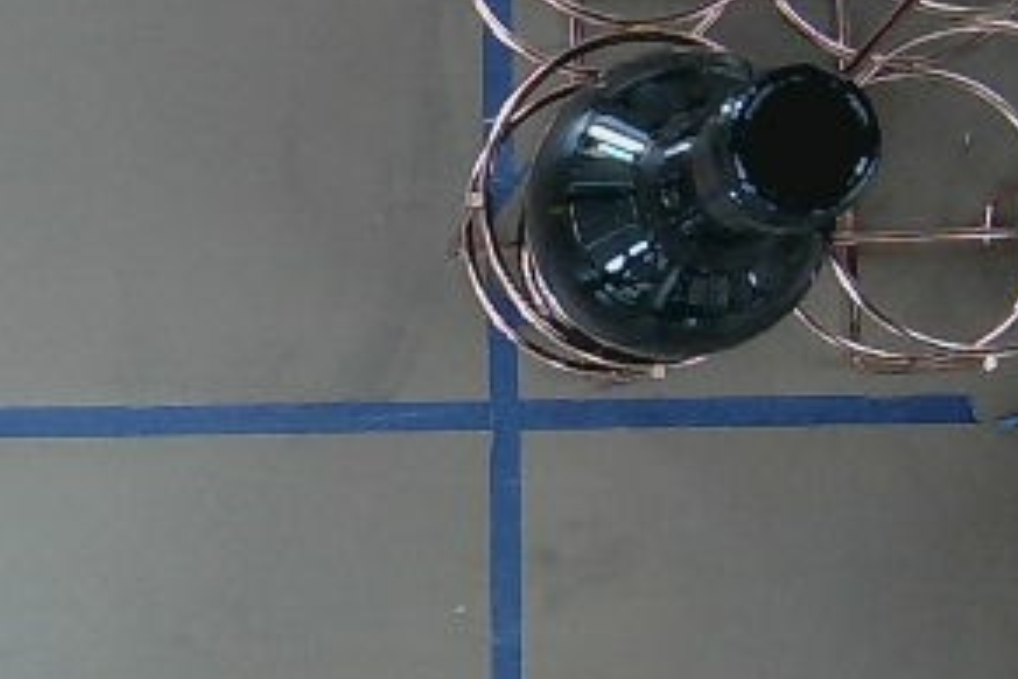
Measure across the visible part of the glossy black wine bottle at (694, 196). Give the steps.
Actual size ≈ 6.9 cm
Edge pixels: (556, 116), (816, 267)
Size in pixels = sqrt((816 - 556)^2 + (267 - 116)^2) = 301 px
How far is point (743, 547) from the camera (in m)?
0.531
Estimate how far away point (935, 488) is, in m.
0.530
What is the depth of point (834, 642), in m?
0.531
